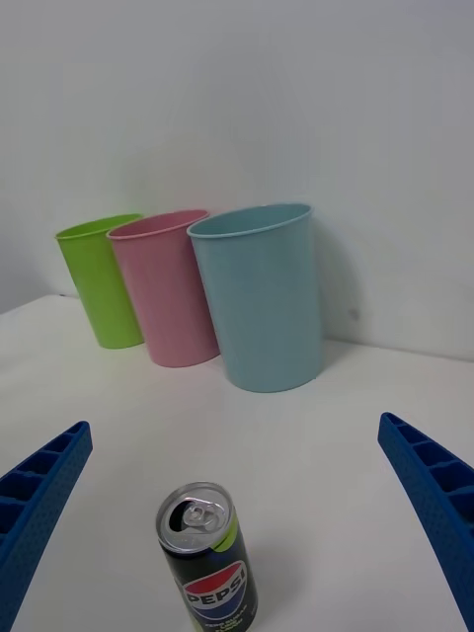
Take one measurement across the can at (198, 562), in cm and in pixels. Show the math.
True size ≈ 5.2 cm
Edge pixels: (170, 570), (246, 550)
Size in the image = √((246 − 170)² + (570 − 550)²) = 79 px
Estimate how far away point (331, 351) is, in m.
0.593
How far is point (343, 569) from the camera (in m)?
0.300
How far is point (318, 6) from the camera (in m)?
0.433
